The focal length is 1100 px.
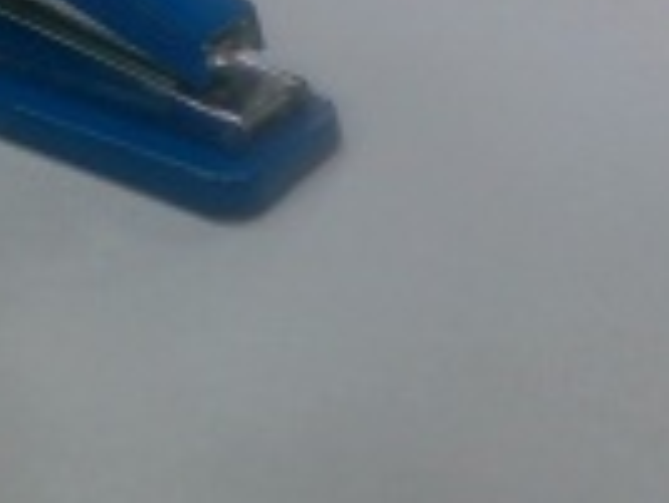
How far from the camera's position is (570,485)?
19.2 centimetres

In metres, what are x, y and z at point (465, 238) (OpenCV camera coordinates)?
(0.029, -0.003, 0.244)

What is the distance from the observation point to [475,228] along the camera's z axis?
248mm

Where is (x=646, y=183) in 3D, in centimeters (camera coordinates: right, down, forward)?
(7.4, -1.7, 26.5)

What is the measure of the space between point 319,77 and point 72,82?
0.070m

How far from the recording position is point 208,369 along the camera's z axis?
209mm

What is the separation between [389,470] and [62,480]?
56 mm

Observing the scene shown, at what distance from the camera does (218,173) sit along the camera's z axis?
0.792 feet

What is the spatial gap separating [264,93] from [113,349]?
0.074 metres

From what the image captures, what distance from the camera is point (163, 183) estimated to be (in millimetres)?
247

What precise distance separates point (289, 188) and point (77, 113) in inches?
2.13

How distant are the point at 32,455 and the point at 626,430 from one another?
0.105 metres

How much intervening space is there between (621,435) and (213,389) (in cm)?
7.4

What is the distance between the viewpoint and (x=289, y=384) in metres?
0.207

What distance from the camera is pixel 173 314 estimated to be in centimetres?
21.9

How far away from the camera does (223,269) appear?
231 millimetres

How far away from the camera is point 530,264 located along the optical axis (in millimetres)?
238

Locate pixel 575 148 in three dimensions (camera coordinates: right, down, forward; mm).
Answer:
(60, -26, 277)
